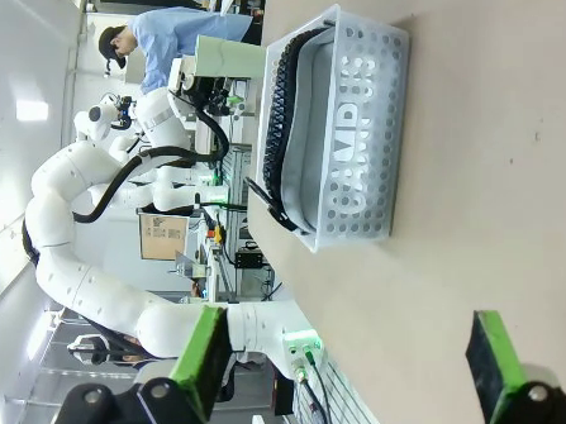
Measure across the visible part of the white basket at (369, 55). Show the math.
Physical size ≈ 20.0 cm
Opposite edges: (318, 249), (341, 11)
Size in the image = √((341 - 318)² + (249 - 11)²) = 239 px
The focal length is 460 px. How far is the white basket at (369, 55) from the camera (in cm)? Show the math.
Depth = focal length · physical size / size in the image = 460 · 20.0 / 239 = 38.5 cm
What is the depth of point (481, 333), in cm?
11.7
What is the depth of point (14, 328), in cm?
337.1
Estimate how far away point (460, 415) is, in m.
0.324
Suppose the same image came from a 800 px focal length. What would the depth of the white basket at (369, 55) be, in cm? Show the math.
Depth = focal length · physical size / size in the image = 800 · 20.0 / 239 = 66.9 cm
